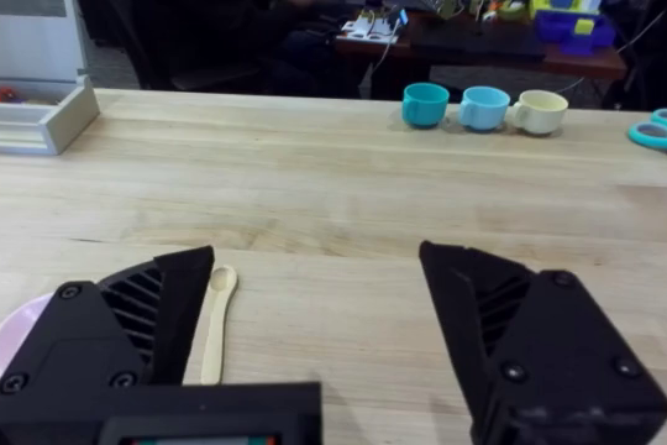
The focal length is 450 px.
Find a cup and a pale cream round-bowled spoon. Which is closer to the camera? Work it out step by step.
Cup: pixel (487, 100), depth: about 59.7 cm
Pale cream round-bowled spoon: pixel (224, 283), depth: about 37.2 cm
Comparison: 37.2 < 59.7
Answer: pale cream round-bowled spoon
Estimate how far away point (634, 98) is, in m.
1.543
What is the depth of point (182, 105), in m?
0.628
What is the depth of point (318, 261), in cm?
39.6
